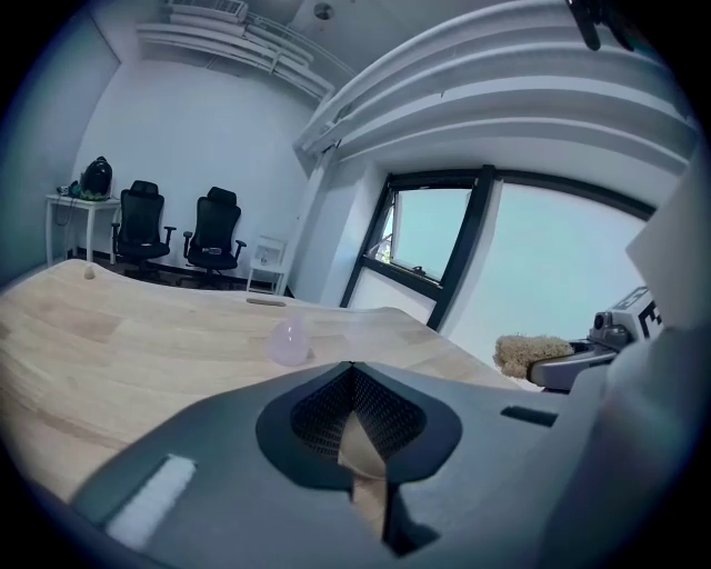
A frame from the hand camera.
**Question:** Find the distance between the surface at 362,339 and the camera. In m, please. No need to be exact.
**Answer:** 0.5m

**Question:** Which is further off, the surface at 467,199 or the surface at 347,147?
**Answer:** the surface at 347,147

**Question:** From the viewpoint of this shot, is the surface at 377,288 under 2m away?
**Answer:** yes

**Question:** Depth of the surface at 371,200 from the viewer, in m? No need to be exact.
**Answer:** 1.6m

